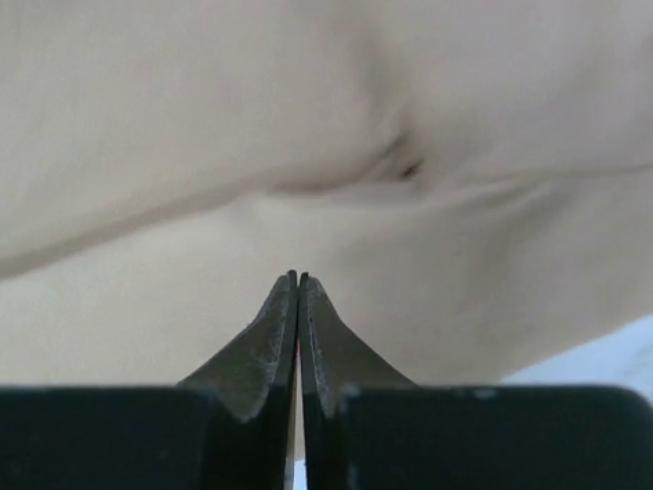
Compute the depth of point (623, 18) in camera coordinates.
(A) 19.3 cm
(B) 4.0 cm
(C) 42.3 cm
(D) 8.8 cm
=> (A)
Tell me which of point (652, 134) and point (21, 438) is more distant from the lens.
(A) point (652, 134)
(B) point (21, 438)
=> (A)
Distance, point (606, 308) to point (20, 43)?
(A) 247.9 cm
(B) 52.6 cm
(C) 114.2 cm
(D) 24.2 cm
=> (D)
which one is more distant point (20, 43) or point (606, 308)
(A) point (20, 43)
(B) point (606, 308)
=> (B)
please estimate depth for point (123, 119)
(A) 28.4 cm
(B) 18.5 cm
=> (B)
